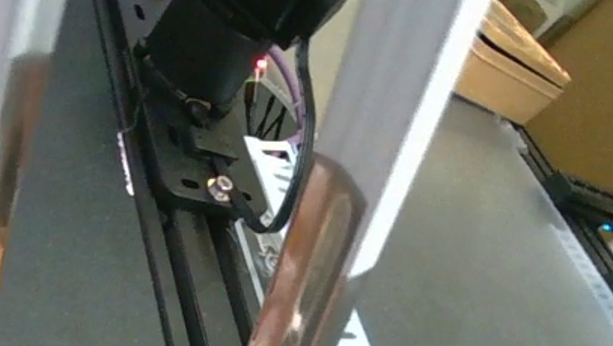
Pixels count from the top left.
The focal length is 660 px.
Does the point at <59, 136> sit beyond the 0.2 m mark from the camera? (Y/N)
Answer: Y
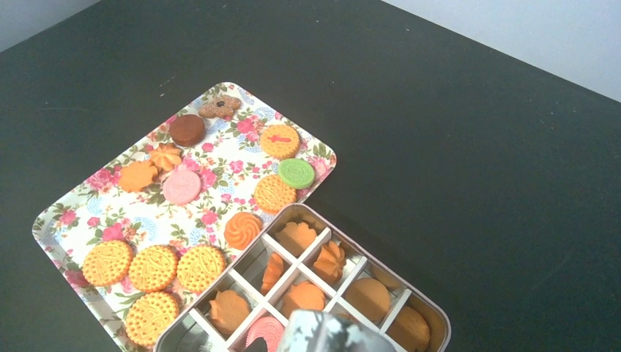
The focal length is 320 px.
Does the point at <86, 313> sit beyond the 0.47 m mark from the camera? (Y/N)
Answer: N
